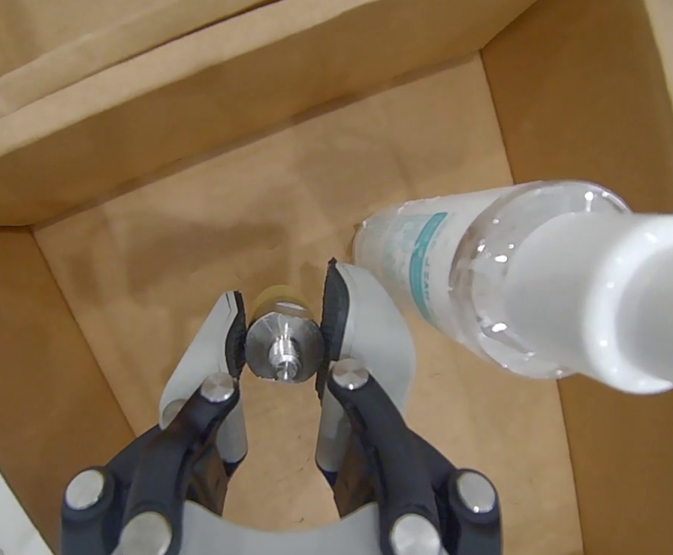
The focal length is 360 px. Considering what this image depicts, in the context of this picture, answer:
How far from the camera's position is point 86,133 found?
0.286 feet

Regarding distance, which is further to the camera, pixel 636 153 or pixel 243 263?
pixel 243 263

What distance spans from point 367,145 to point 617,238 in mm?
118

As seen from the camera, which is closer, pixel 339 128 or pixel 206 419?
pixel 206 419

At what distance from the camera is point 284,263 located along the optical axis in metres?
0.16

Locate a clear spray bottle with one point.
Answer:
(490,280)

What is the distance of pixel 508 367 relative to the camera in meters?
0.07

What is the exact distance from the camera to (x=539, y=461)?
0.20 meters

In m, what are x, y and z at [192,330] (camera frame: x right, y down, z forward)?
(-0.065, 0.024, 0.154)

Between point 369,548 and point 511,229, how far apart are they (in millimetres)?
60

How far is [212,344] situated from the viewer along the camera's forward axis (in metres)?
0.10

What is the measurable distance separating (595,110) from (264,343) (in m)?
0.13

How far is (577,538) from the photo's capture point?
0.690ft

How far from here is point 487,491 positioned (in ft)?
0.23

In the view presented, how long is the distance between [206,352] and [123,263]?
0.08 m

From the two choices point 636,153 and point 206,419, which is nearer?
point 206,419

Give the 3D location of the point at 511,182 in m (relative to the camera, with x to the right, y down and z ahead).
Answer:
(0.078, -0.042, 0.169)

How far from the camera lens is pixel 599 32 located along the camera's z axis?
0.11 meters
